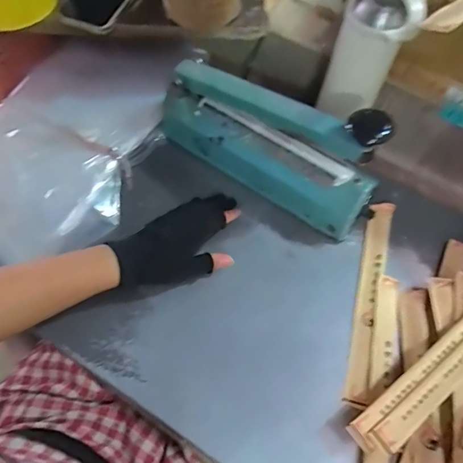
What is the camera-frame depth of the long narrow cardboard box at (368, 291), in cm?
48.1
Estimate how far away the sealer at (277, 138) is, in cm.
48.6
